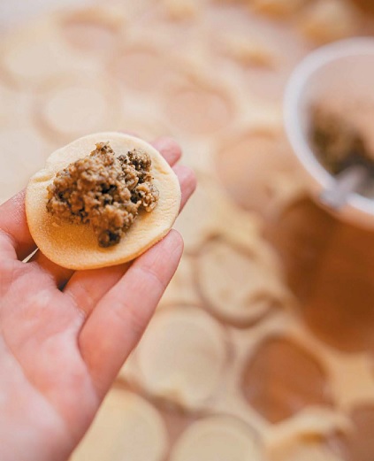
i need the depth for the filling mound on dough
(A) 0.321 meters (B) 0.672 meters
Answer: (A) 0.321 meters
Measure how far the cut dough round at pixel x=82, y=235 and pixel x=64, y=338 are from each other.
(A) 0.047 meters (B) 0.098 meters
Answer: (A) 0.047 meters
Need depth of the cut dough round at pixel x=82, y=235 from the camera.
(A) 0.478 meters (B) 0.329 meters
Answer: (B) 0.329 meters
What's the distance to pixel x=64, y=338 from the camera position?
(A) 0.306 meters (B) 0.567 meters
Answer: (A) 0.306 meters
Check the photo: how much farther is pixel x=278, y=273 than pixel x=123, y=185?
(A) 0.051 meters (B) 0.097 meters
Answer: (B) 0.097 meters
